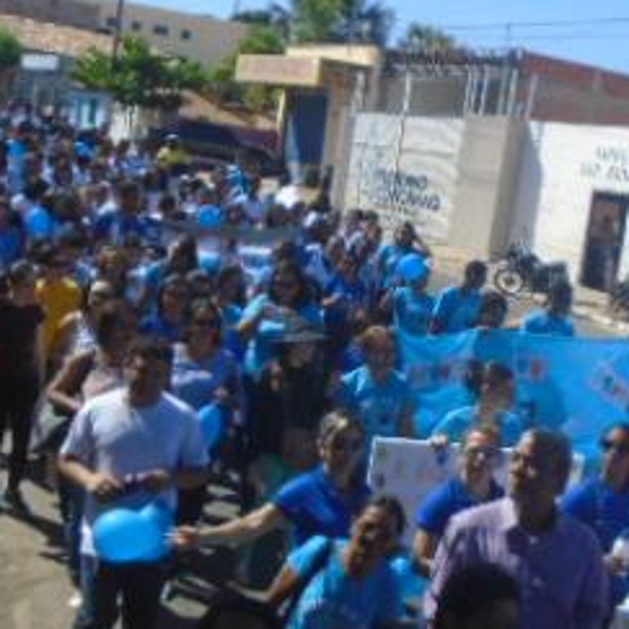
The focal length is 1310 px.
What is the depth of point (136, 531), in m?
4.72
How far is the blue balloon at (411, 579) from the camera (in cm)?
453.5
